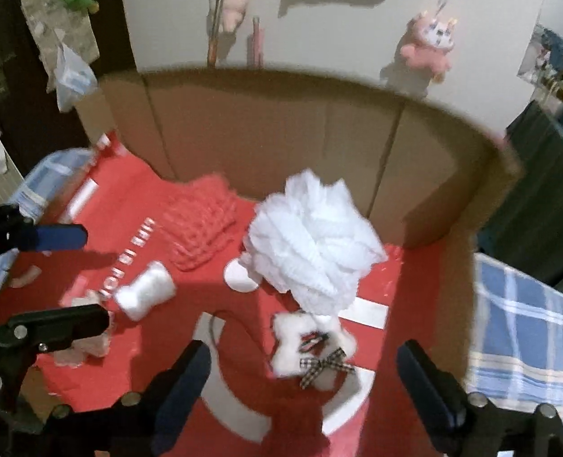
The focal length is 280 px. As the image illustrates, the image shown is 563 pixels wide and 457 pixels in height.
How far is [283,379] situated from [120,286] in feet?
0.543

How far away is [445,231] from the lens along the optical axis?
0.201 m

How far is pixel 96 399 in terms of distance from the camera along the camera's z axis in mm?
152

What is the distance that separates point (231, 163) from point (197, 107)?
0.062 meters

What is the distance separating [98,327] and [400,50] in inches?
42.48

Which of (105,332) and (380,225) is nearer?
(105,332)

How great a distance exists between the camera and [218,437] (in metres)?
0.143

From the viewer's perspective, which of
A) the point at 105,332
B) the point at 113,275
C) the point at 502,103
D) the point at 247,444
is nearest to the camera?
the point at 247,444

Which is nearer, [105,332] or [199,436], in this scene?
[199,436]

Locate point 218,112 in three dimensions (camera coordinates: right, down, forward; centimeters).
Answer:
(-5.1, -9.5, 20.6)

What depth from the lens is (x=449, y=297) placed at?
0.163 meters

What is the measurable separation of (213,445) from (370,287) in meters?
0.171

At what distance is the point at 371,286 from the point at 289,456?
14.6cm

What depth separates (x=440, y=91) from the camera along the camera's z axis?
0.814m

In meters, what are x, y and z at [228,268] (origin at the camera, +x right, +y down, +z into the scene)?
(-0.044, 0.033, 0.224)

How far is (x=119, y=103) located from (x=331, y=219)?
0.242 meters

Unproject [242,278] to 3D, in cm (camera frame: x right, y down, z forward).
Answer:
(-3.2, 4.0, 21.9)

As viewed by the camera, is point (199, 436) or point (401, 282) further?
point (401, 282)

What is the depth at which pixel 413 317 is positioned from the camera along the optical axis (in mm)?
186

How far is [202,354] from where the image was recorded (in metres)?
0.098

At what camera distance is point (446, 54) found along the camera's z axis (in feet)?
2.162

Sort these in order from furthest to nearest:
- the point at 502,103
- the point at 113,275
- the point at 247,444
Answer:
the point at 502,103 > the point at 113,275 > the point at 247,444

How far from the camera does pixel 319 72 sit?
0.155 metres
